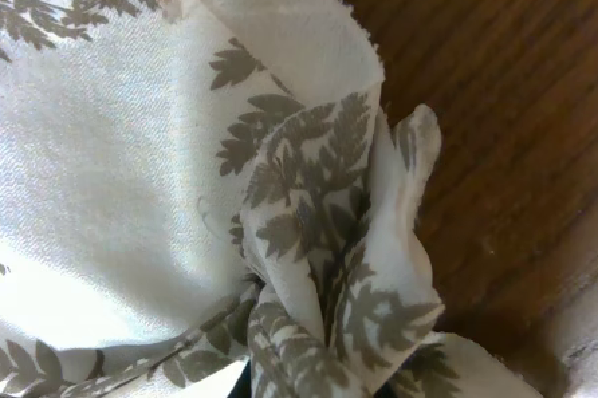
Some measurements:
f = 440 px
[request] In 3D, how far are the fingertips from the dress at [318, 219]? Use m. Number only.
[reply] 0.030
